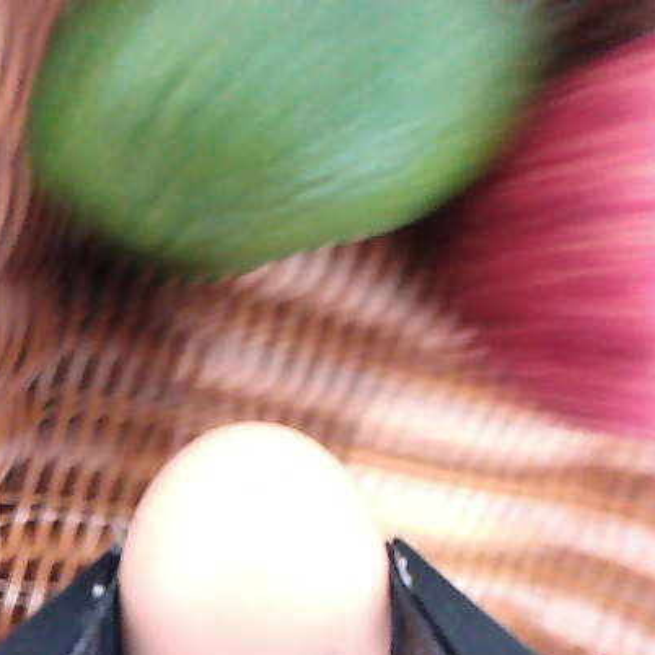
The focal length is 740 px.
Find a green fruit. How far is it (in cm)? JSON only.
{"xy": [228, 137], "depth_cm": 10.3}
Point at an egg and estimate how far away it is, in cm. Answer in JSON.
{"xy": [253, 574], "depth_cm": 10.3}
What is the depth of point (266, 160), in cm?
10.5
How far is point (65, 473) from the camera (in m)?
0.162
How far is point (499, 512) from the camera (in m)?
0.184
